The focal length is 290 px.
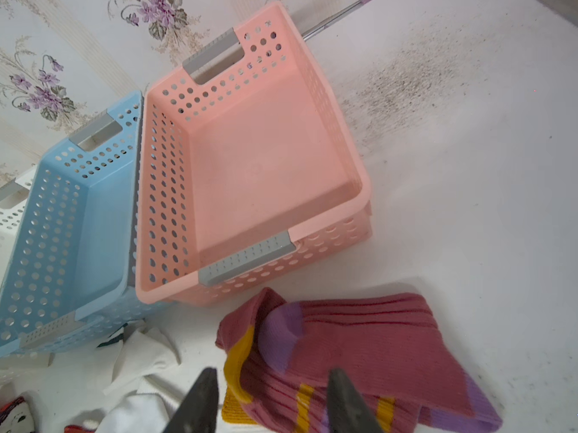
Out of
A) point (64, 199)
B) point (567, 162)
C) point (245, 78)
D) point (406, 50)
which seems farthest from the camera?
point (64, 199)

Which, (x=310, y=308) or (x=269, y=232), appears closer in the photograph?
(x=310, y=308)

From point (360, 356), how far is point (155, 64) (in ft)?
1.58

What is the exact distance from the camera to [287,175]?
33.2 centimetres

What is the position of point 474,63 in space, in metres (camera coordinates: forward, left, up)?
(0.309, -0.187, 0.144)

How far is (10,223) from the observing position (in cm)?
50.6

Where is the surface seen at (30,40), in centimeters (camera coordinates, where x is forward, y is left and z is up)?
(38.2, 36.7, 23.2)

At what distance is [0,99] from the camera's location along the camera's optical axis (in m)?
0.42

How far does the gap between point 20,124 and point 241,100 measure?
15.41 inches

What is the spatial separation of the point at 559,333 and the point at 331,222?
16.1 cm

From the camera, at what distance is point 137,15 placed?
397 millimetres

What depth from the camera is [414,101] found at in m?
0.32

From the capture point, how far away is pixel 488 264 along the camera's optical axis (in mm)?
231

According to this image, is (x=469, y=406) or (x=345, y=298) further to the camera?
(x=345, y=298)

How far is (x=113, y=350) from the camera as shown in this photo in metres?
0.29

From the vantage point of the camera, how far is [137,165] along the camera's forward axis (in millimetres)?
319

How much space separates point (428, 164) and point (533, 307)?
0.13m

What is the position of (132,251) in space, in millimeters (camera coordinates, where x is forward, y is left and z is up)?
(266, 152, -32)

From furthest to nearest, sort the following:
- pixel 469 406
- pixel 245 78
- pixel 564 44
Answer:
pixel 245 78, pixel 564 44, pixel 469 406

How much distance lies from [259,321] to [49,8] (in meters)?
0.47

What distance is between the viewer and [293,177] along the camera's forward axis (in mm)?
327

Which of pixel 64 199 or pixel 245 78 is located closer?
pixel 245 78

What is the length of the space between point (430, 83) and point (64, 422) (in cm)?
54.0
